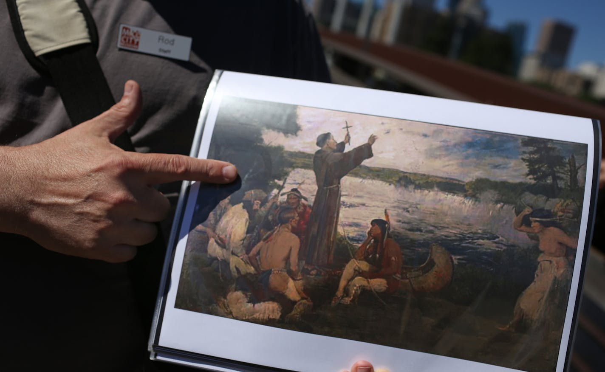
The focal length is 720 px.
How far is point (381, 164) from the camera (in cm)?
63.2
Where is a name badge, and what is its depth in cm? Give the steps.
Location: (154, 42)
Endpoints: (118, 35), (190, 49)
Size in pixels = √((190 − 118)² + (49 − 35)²) = 73 px
Actual size ≈ 7.2 cm
Distance from the camera = focal length × actual size / size in pixels = 720 × 7.2 / 73 = 71.0 cm
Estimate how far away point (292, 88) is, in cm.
65.7
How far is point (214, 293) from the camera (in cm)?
62.8
